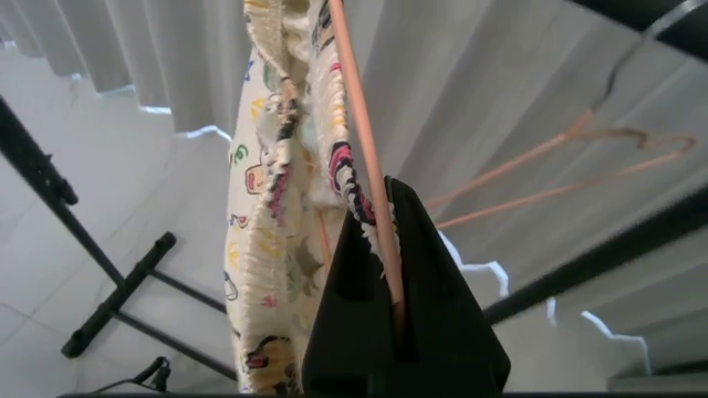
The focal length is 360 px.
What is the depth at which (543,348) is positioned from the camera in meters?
1.249

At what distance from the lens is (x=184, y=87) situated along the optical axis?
122.9 cm

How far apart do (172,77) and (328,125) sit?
4.239 feet

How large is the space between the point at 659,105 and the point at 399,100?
1.809 feet

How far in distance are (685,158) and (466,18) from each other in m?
0.575

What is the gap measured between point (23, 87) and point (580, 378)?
226.4 cm

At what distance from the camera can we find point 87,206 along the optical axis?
1149mm

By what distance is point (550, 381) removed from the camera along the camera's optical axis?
119.9 cm

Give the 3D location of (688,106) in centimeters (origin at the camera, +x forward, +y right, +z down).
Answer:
(70.6, 66.7, -17.7)

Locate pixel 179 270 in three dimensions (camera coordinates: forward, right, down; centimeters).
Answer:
(110.3, -53.0, 22.8)

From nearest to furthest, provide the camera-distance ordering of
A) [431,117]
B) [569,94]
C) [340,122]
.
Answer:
1. [340,122]
2. [569,94]
3. [431,117]

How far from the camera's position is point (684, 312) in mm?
1129

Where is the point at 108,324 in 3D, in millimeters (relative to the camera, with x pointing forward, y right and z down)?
(978, -668, 354)

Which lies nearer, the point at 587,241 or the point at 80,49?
the point at 587,241

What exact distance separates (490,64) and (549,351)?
1.031 meters

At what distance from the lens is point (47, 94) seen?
1.336m

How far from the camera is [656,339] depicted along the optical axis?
1266 millimetres

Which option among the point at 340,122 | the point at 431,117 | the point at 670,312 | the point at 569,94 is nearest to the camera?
the point at 340,122

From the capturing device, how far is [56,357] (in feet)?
2.996

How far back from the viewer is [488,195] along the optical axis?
1.053 meters

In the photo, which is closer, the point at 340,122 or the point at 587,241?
the point at 340,122

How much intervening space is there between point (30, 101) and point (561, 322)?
210.9cm

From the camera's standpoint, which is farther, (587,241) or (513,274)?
(513,274)
